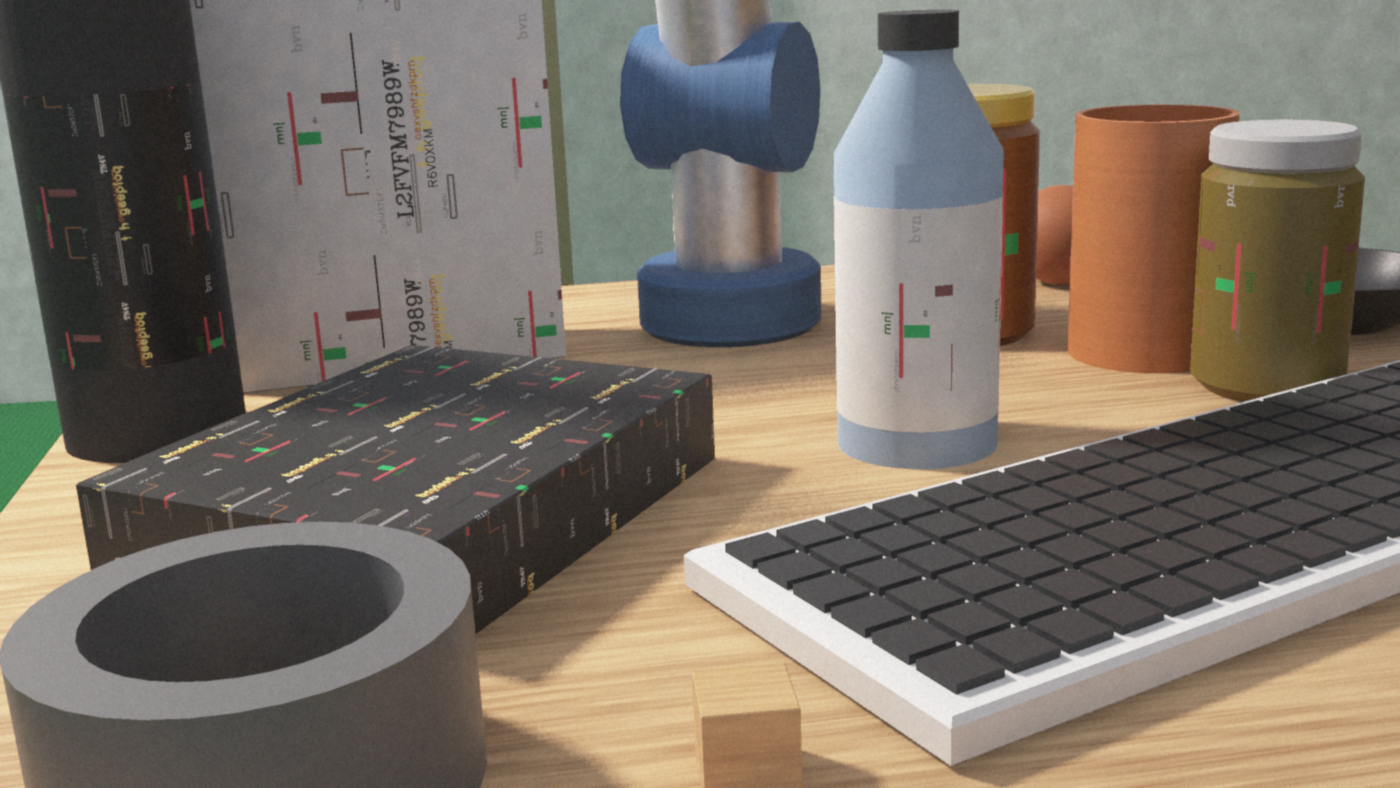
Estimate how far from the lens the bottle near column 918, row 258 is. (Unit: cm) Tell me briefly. The depth is 54.1 cm.
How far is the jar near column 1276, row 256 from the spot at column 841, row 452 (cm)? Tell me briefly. I get 19.5 cm.
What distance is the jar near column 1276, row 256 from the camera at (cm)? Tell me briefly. The camera is 59.9 cm from the jar near column 1276, row 256.
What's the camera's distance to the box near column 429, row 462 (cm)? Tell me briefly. Around 48.7 cm.
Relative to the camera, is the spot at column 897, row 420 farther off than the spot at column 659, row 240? no
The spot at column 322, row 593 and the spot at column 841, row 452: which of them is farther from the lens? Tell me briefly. The spot at column 841, row 452 is further.
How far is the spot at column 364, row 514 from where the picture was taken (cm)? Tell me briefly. I'd estimate 44.4 cm.
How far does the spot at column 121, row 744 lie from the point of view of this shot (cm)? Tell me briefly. Roughly 30.6 cm from the viewpoint.
